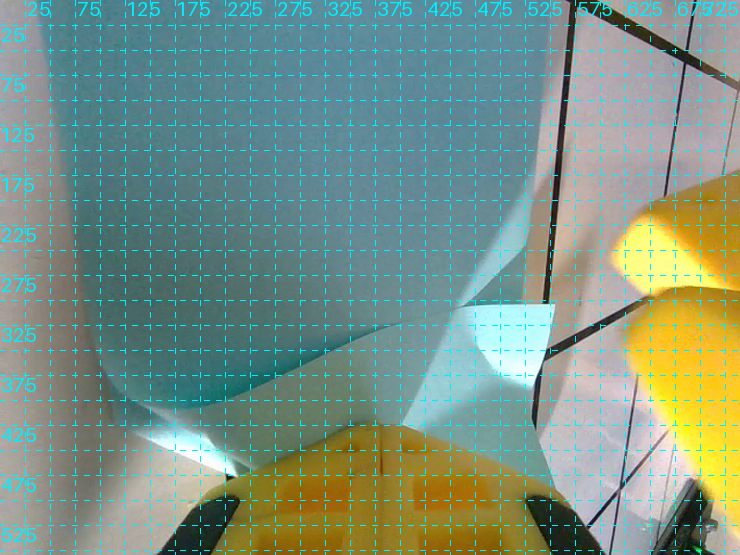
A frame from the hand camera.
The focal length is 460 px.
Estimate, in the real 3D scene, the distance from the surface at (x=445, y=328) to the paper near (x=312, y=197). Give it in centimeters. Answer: 4.6 centimeters
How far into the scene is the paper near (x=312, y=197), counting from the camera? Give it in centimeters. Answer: 7.4 centimeters
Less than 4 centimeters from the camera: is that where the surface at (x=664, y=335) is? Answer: nope
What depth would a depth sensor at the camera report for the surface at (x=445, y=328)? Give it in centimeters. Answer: 10.3 centimeters
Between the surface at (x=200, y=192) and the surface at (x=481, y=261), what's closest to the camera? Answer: the surface at (x=200, y=192)
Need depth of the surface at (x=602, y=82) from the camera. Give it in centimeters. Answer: 13.6 centimeters
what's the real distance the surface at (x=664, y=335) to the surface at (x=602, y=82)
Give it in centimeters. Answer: 9.4 centimeters
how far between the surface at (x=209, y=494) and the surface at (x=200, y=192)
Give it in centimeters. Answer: 4.3 centimeters
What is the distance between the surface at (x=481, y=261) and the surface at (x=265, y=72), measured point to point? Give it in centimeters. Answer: 6.6 centimeters
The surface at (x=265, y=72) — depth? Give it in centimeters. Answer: 6.5 centimeters
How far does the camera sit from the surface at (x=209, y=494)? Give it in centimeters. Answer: 6.6 centimeters
